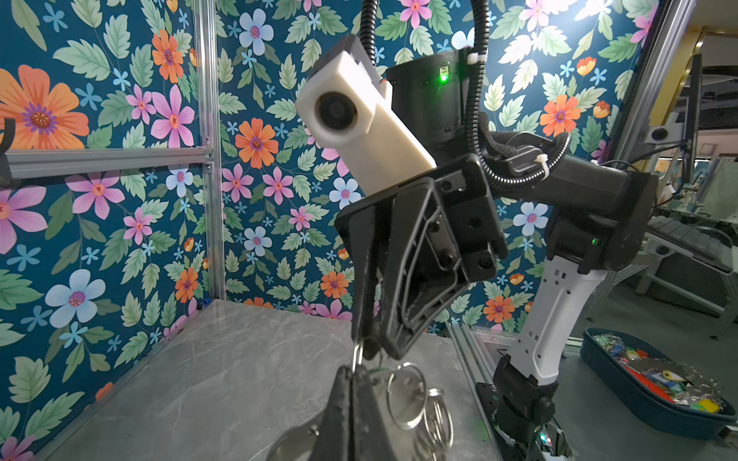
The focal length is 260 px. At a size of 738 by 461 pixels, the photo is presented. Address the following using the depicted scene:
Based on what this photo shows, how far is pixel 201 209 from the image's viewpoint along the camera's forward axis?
28.35 inches

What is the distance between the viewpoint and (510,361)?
17.58 inches

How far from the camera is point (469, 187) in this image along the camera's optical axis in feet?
0.51

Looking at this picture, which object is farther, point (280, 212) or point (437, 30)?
point (280, 212)

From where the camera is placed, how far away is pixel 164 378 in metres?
0.52

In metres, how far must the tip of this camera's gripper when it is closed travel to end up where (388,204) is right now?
0.10

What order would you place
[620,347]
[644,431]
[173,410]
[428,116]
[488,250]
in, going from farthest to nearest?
[620,347]
[644,431]
[173,410]
[428,116]
[488,250]

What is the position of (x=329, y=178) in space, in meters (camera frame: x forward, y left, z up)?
(0.712, 0.068, 0.143)

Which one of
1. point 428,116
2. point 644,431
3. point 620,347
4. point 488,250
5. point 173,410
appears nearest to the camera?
point 488,250

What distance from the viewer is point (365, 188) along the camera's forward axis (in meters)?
0.19

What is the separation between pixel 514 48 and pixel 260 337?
0.88m

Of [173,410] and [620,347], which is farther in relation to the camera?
[620,347]

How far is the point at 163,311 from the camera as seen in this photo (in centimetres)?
62.2

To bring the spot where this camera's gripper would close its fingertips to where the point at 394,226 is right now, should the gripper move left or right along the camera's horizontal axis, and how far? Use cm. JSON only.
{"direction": "right", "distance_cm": 2.3}

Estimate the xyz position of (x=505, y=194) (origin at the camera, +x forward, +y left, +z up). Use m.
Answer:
(0.235, -0.138, 0.034)

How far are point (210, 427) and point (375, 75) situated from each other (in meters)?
0.56

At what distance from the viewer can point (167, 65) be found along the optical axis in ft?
1.79

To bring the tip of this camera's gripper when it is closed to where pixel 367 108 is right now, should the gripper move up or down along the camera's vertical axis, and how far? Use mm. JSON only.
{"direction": "up", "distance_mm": 113}

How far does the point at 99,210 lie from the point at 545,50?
0.96 m

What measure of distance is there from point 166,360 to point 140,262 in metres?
0.20

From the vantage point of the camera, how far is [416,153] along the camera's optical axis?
0.16 metres

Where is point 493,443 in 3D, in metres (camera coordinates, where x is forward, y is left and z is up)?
(0.476, -0.259, -0.363)

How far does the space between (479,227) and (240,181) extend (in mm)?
715

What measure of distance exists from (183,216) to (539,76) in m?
0.92

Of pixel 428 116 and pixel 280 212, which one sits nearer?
pixel 428 116

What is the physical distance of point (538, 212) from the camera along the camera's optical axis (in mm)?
686

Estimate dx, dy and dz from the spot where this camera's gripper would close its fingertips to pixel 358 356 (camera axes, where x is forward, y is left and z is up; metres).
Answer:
(0.011, -0.003, 0.004)
